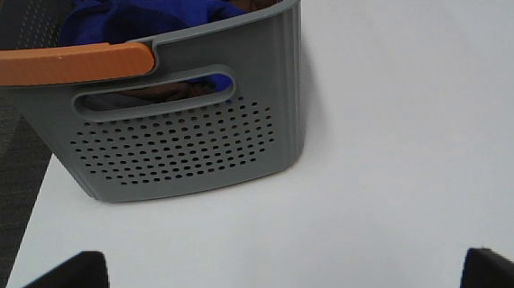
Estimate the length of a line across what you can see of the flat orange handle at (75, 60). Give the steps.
True size ≈ 2.5 cm
Edges: (74, 46), (77, 82)
Size in pixels = √((77 - 74)² + (82 - 46)²) = 36 px
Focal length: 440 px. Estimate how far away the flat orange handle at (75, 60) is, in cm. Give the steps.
Distance from the camera = focal length × true size / size in pixels = 440 × 2.5 / 36 = 30.6 cm
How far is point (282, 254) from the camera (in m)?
0.403
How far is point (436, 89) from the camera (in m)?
0.528
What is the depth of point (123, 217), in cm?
44.2
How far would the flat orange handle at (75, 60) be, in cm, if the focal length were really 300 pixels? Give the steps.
Distance from the camera = focal length × true size / size in pixels = 300 × 2.5 / 36 = 20.8 cm
